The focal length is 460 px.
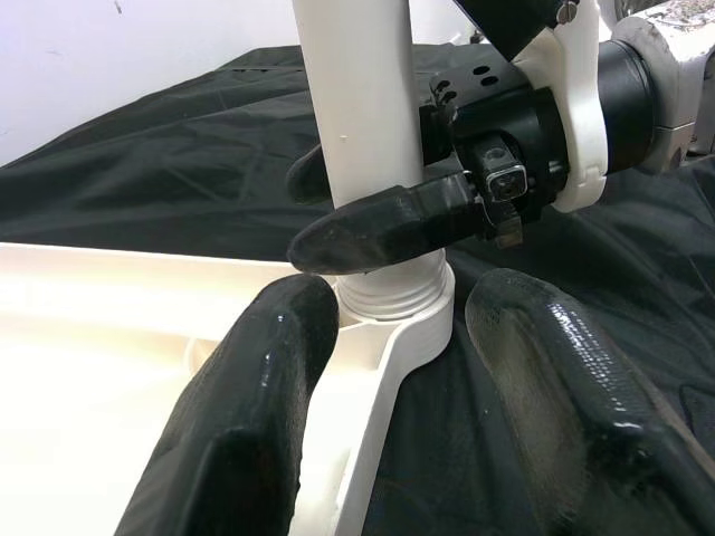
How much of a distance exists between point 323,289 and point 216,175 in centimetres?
28.7

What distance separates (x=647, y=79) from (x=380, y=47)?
3.52 inches

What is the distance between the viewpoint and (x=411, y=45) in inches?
5.47

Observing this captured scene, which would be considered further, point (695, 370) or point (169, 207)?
point (169, 207)

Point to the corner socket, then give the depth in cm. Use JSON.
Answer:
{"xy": [402, 307], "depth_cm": 18.0}

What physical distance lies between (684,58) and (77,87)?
55.2 centimetres

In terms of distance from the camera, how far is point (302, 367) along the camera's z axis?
2.87 inches

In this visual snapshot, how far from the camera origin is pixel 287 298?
3.20 inches

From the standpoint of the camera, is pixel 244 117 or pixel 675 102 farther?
pixel 244 117

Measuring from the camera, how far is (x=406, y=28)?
0.442ft

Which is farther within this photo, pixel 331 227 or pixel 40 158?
pixel 40 158

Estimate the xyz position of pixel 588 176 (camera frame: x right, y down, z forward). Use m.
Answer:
(0.074, -0.030, 0.148)

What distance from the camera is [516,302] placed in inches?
3.04

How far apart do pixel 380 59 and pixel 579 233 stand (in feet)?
0.535

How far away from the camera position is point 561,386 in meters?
0.062

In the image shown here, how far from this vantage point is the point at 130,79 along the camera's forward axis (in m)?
0.533

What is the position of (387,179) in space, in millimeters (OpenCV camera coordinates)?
(9, -30, 155)

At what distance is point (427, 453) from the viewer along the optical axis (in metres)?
0.173
